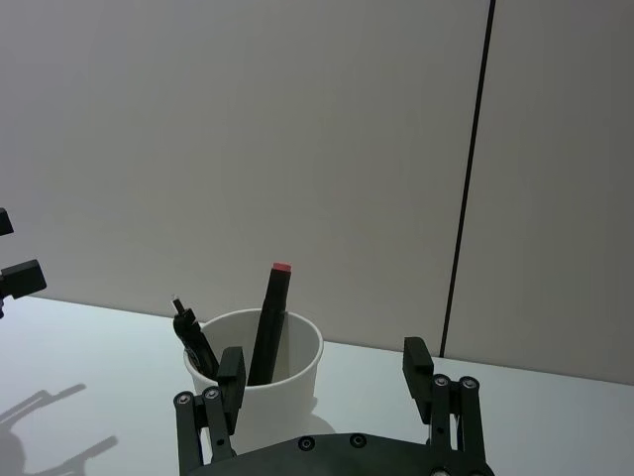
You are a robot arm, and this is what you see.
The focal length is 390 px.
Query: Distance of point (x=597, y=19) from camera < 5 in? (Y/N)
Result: N
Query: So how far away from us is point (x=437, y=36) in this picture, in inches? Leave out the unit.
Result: 13.0
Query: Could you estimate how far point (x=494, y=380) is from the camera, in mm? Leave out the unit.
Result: 391
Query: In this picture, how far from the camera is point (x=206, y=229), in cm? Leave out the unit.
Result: 44.4
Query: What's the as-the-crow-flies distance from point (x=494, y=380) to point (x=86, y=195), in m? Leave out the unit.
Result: 0.501
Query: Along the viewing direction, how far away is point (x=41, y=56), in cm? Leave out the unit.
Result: 41.6
